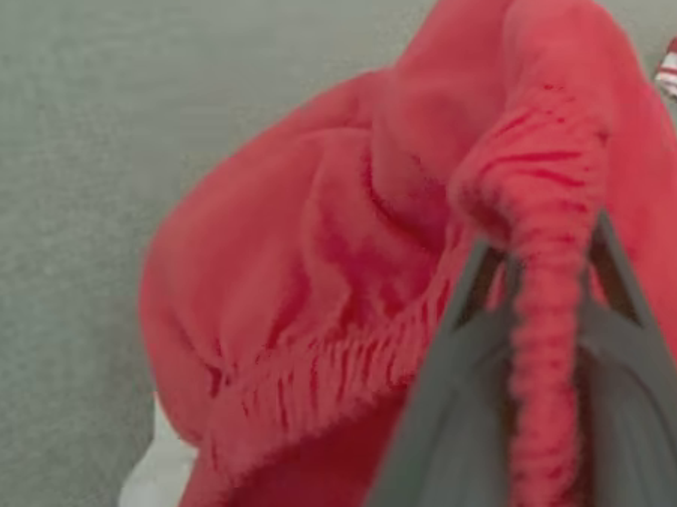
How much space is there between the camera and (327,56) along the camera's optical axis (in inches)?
13.61

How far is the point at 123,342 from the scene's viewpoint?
0.817 feet

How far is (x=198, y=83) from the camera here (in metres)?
0.314

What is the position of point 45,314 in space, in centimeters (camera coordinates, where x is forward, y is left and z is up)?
(24.7, 8.6, -1.7)

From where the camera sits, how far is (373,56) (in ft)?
1.164

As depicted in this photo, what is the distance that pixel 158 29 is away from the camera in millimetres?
325

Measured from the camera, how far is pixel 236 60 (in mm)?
327

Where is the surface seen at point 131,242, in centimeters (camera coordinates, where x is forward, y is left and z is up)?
(26.7, 6.7, 0.5)

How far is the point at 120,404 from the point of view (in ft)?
0.785

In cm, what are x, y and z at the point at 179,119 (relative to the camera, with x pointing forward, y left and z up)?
(30.0, 6.0, 5.3)

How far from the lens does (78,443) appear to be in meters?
0.231

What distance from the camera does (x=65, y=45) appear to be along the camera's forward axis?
30.7 cm
